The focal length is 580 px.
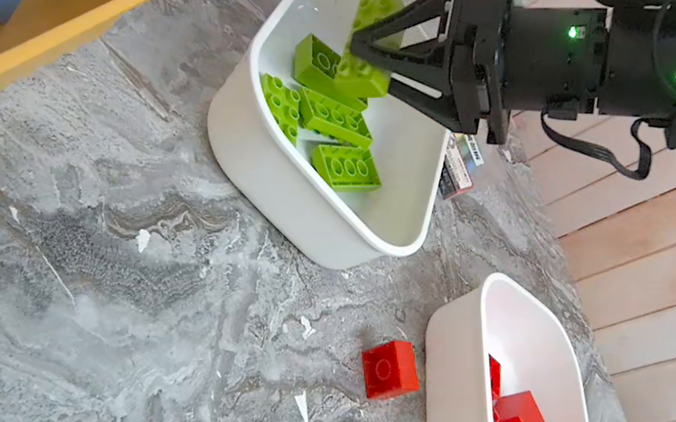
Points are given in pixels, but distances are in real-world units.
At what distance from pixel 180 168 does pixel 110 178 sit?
46mm

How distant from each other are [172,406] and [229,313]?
0.206 feet

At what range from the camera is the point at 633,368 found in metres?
0.796

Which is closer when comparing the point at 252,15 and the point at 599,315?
the point at 252,15

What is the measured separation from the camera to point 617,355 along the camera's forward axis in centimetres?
80.7

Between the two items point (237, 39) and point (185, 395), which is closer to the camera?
point (185, 395)

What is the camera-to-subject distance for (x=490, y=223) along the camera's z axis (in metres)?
0.640

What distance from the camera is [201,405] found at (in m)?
0.305

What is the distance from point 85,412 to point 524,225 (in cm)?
56.9

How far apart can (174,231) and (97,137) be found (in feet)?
0.201

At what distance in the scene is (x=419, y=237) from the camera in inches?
15.38

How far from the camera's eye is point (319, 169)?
0.435 meters

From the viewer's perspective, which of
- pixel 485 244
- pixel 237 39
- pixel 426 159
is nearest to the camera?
pixel 237 39

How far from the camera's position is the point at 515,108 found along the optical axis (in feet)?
1.174

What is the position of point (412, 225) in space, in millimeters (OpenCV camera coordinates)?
(53, 11, 407)

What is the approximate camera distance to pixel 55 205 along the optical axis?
0.291 metres

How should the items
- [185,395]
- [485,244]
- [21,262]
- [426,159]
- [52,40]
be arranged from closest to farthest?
[52,40] → [21,262] → [185,395] → [426,159] → [485,244]

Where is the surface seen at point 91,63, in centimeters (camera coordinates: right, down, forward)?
(-13.6, -7.5, 33.8)

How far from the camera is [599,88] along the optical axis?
0.328 metres

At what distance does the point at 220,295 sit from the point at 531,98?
21.3 centimetres

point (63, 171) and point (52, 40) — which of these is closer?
point (52, 40)

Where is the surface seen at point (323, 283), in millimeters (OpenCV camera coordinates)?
(-9, 49, 407)

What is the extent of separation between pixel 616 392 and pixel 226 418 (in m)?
0.628
